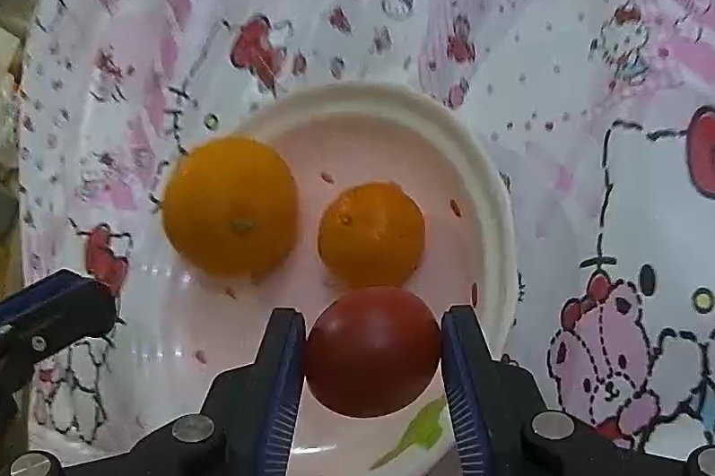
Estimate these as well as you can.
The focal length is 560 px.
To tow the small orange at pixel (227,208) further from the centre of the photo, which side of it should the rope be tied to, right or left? left
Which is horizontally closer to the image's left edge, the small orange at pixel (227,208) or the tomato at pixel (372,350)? the small orange
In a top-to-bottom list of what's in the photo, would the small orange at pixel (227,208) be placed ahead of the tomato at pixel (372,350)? yes
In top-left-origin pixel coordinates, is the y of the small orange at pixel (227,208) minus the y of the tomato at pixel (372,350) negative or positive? negative
